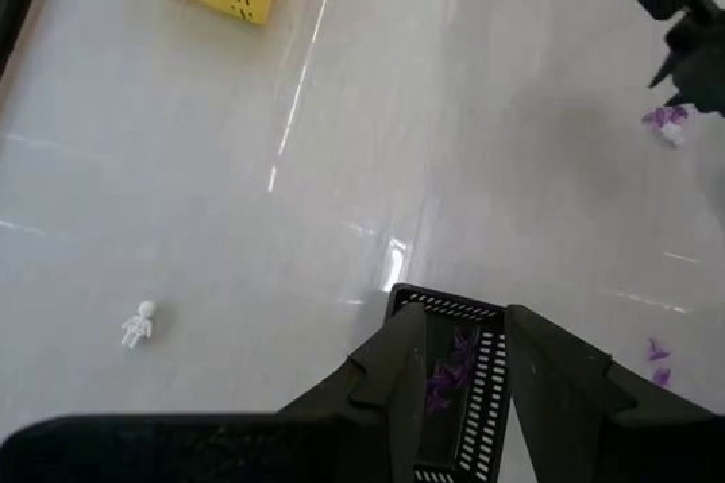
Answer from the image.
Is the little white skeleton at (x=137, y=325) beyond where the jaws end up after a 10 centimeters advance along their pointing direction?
yep
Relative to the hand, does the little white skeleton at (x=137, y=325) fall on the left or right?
I'm going with left.
